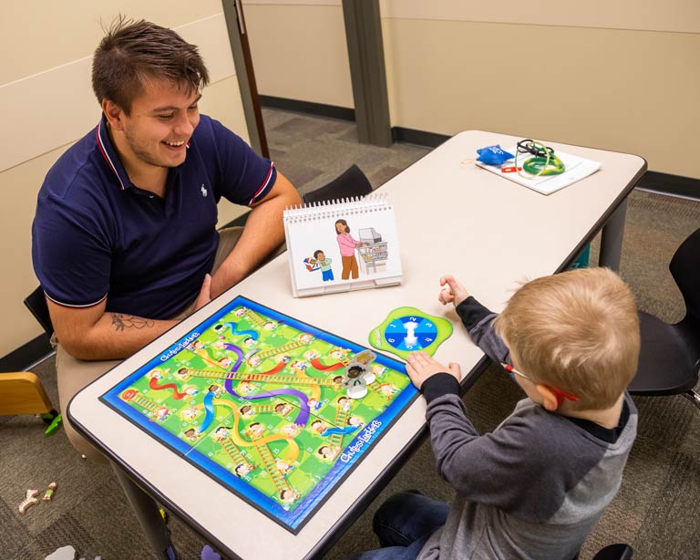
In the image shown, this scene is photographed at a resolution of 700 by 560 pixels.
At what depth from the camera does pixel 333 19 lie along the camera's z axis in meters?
3.82

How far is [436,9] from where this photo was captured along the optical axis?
10.7ft

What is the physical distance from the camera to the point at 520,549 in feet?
2.99

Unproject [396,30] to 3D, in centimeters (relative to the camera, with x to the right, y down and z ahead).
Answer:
(28, -151, 350)

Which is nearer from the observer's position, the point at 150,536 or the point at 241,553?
the point at 241,553

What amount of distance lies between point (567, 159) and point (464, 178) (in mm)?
313

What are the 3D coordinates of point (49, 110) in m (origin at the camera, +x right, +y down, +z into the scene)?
(-1.16, -0.65, 2.23)

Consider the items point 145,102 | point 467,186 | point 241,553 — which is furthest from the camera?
point 467,186

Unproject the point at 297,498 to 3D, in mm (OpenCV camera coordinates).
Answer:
(-79, 330, 875)

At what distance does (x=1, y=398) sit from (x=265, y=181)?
4.13ft

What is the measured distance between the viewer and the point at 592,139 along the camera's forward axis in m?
3.04

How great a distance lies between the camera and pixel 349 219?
1316 mm

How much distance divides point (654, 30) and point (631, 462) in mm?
1988

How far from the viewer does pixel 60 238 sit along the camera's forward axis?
4.24 ft

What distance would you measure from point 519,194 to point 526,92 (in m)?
1.82

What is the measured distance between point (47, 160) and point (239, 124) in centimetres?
99

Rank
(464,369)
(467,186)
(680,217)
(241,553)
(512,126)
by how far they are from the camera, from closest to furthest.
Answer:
(241,553) < (464,369) < (467,186) < (680,217) < (512,126)

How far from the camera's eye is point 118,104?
4.27ft

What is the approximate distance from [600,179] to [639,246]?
3.89 feet

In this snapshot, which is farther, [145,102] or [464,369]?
[145,102]

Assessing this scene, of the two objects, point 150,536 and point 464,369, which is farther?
point 150,536

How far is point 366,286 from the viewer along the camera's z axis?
1.32m

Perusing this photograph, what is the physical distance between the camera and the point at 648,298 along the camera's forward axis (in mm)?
2312
